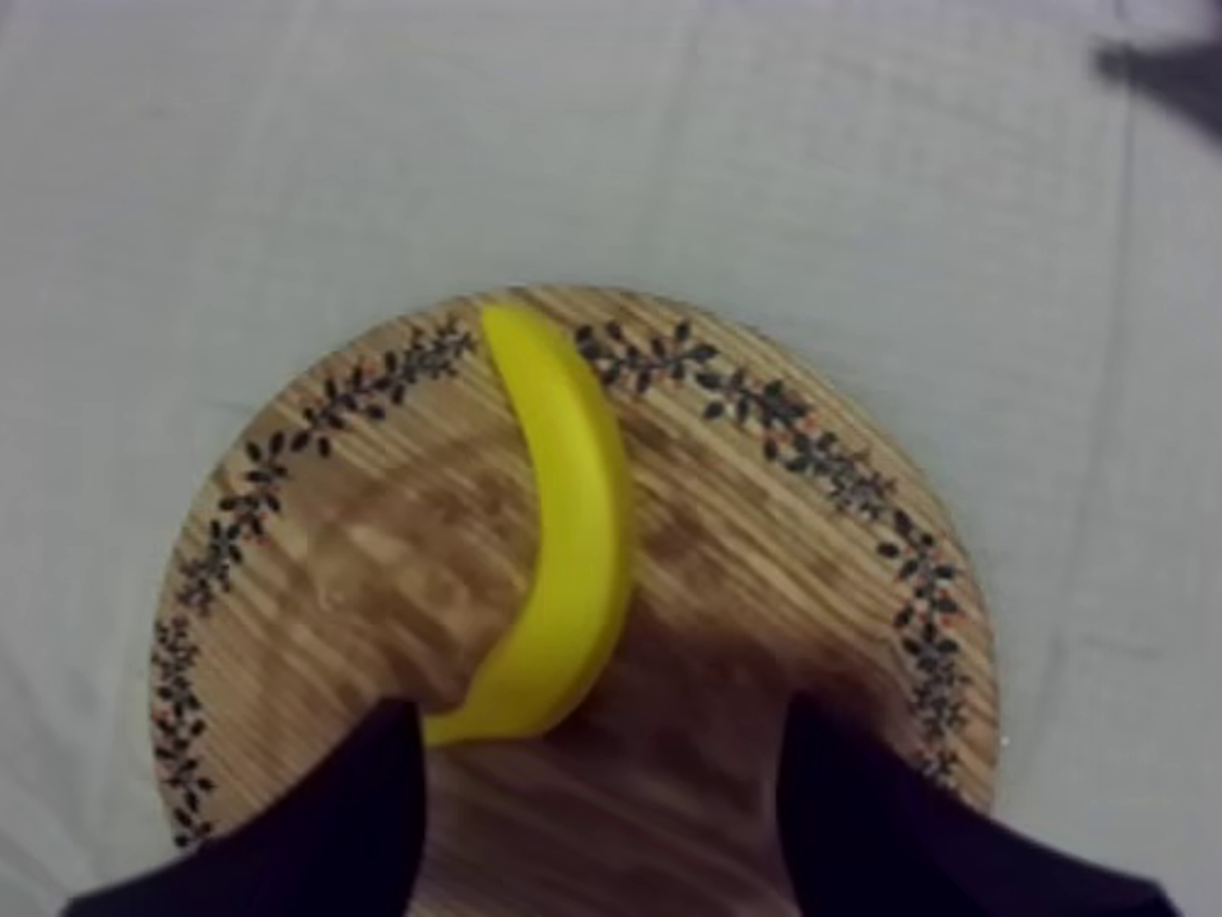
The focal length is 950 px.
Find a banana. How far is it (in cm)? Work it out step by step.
Pixel: (542, 664)
Opposite edges: (515, 737), (571, 343)
Size in pixels = √((571 - 515)² + (737 - 343)²) = 398 px
True size ≈ 14.5 cm
Depth = focal length × true size / size in pixels = 950 × 14.5 / 398 = 34.6 cm
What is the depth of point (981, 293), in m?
0.33
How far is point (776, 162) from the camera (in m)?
0.35
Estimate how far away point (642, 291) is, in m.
0.36
